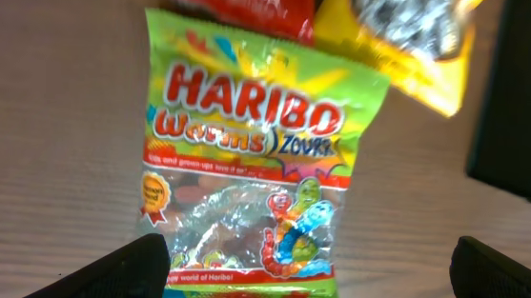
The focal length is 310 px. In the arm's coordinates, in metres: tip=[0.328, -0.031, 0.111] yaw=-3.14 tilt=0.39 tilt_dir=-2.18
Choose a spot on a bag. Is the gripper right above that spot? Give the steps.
Bag: pixel (253, 162)
Going straight down, the gripper lands at: (268, 174)
Offset right in the picture: about -0.009 m
Offset up in the picture: about 0.008 m
Picture right, in the arm's axes = (cos(yaw), sin(yaw)) = (cos(-3.14), sin(-3.14)) = (-1.000, -0.002)
Picture up, in the arm's axes = (-sin(yaw), cos(yaw)) = (0.002, -1.000)
Move = offset right * picture right + offset up * picture up = -0.009 * (-1.000, -0.002) + 0.008 * (0.002, -1.000) = (0.009, -0.008) m
Goal = tip + move = (0.328, -0.031) + (0.009, -0.008) = (0.337, -0.039) m
Length of the move = sqrt(0.009^2 + (-0.008)^2) = 0.012 m
Lined up (within 0.02 m)? 0.012 < 0.02, so yes
